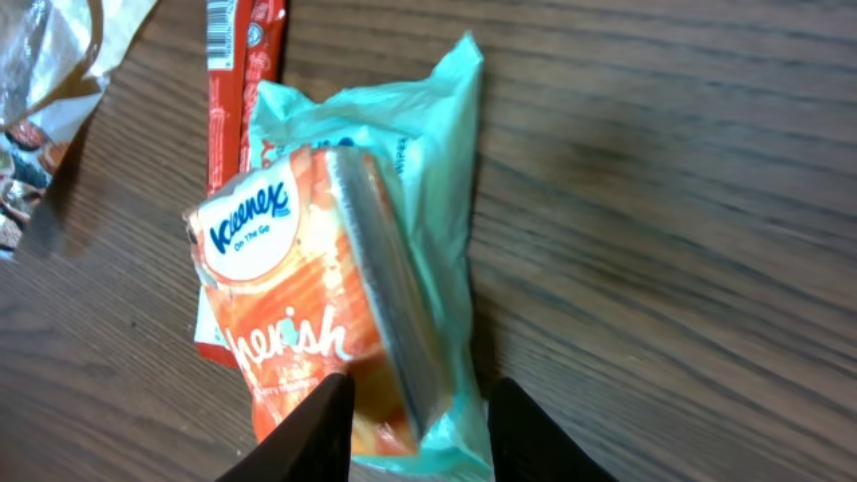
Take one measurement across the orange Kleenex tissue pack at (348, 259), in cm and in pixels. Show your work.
True span ~ 7.6 cm
Endpoints: (195, 263), (464, 257)
Apparent span = sqrt((464 - 195)**2 + (263 - 257)**2) = 269 px
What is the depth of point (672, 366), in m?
0.123
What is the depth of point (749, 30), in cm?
10.8
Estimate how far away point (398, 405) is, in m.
0.101
